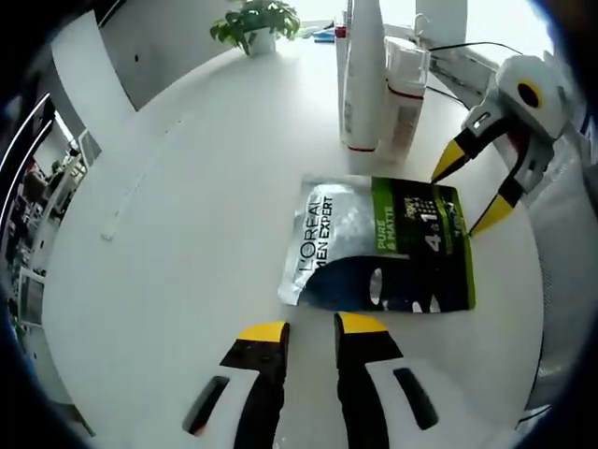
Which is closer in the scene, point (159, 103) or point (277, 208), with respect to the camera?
point (277, 208)

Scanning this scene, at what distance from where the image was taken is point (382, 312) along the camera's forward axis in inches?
4.71

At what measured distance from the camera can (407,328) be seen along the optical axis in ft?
0.364

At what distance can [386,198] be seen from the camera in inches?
6.29

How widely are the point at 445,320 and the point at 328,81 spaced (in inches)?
16.21

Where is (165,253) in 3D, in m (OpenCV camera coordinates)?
(-0.138, 0.029, 0.161)

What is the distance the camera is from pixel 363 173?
0.181 m

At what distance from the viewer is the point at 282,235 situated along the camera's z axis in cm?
15.8

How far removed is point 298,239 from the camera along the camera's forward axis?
0.153 metres

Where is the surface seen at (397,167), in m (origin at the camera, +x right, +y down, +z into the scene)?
(0.095, -0.058, 0.181)

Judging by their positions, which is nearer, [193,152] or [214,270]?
[214,270]

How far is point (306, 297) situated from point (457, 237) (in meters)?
0.139

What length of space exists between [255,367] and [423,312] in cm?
11.8

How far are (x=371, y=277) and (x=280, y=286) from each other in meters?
0.064

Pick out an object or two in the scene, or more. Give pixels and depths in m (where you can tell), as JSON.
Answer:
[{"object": "white table", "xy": [206, 187], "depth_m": 0.197}, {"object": "potted plant", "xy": [253, 24]}, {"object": "tall white tube", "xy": [365, 75], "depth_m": 0.107}]

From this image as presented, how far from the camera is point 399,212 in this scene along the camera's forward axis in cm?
15.2

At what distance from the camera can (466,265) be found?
123mm

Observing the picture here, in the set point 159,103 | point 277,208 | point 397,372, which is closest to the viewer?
point 397,372
